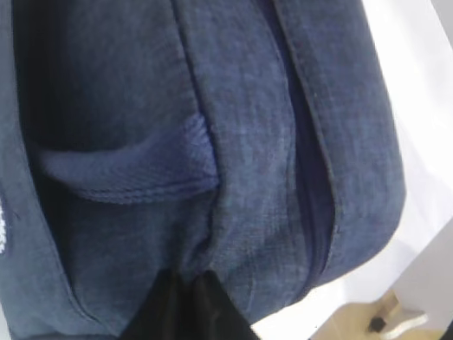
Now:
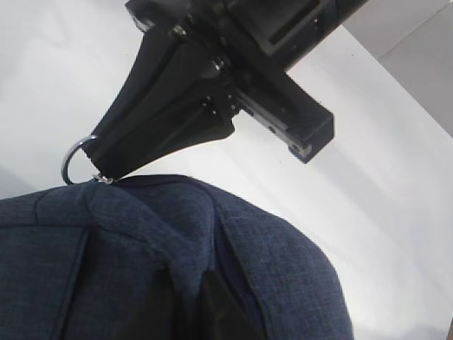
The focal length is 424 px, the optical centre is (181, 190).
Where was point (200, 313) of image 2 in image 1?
on the gripper
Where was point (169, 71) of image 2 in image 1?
out of view
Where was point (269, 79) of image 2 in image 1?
out of view
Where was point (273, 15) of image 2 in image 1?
out of view
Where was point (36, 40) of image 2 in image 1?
out of view
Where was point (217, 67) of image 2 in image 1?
out of view
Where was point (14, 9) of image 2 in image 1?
out of view
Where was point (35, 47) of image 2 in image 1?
out of view
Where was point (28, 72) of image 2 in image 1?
out of view
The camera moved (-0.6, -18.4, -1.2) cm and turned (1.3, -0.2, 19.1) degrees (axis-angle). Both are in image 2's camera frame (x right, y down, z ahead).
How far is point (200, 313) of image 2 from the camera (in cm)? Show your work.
In image 1: it moves with the camera, so can't triangulate
Depth ≈ 9.4 cm
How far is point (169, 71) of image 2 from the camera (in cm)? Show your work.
In image 1: out of view, so can't triangulate
Depth ≈ 20.8 cm
